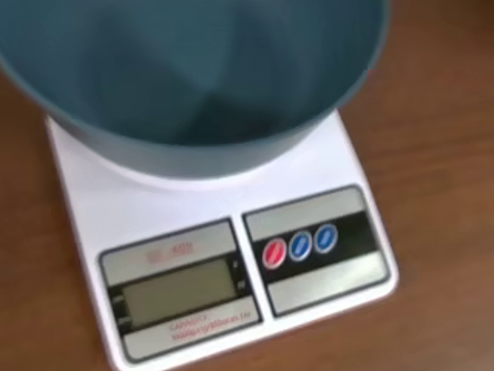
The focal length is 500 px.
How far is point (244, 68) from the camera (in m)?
0.27
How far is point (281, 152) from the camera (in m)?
0.22
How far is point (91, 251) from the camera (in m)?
0.24
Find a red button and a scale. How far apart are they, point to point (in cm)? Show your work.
Red button: at (274, 254), depth ≈ 26.3 cm
Scale: at (235, 257), depth ≈ 25.8 cm
Gap in the image plane ≈ 2.0 cm
Depth gap = 26.3 - 25.8 = 0.5 cm
Distance = sqrt(gap in the image plane^2 + depth gap^2) = sqrt(2.0^2 + 0.5^2) = 2.1 cm
